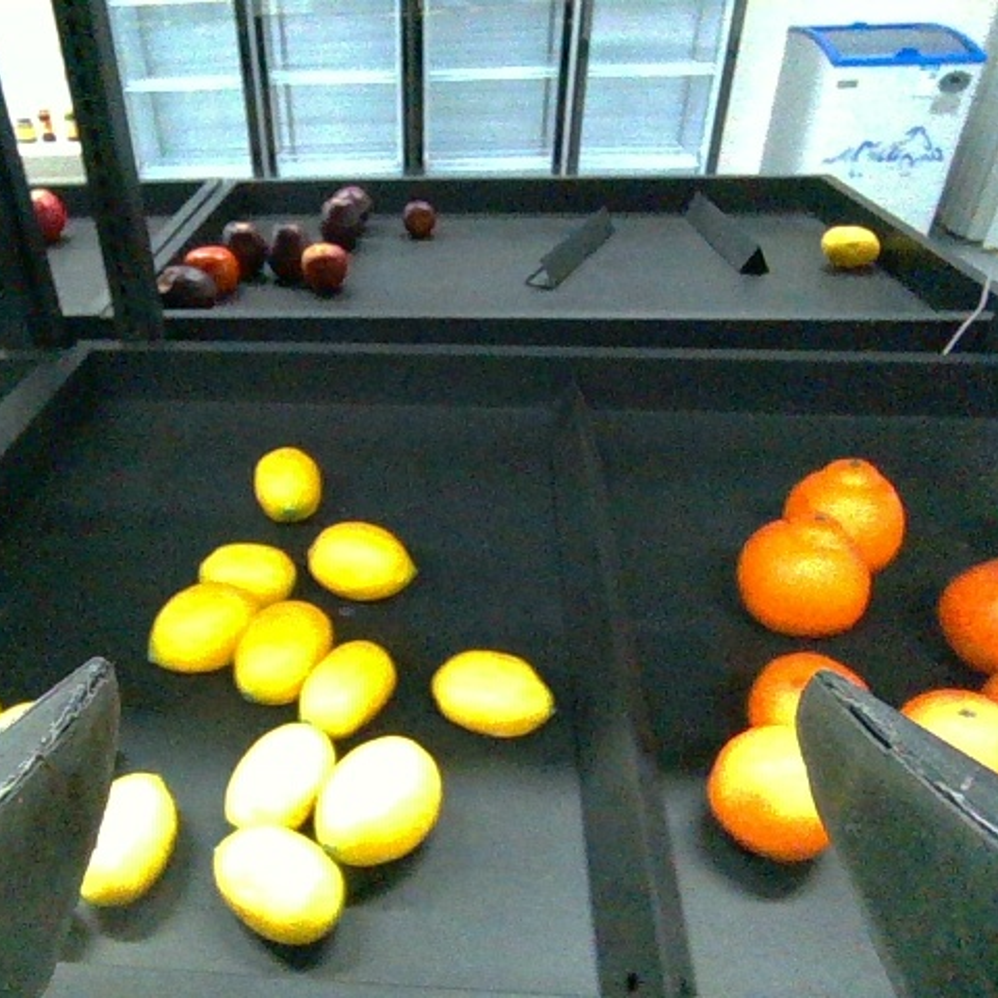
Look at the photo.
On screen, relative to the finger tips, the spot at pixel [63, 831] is lower.
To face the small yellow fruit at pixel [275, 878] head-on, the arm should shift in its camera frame down.
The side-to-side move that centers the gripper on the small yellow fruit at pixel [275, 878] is 70 mm to the left.
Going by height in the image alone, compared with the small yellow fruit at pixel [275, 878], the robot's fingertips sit higher.
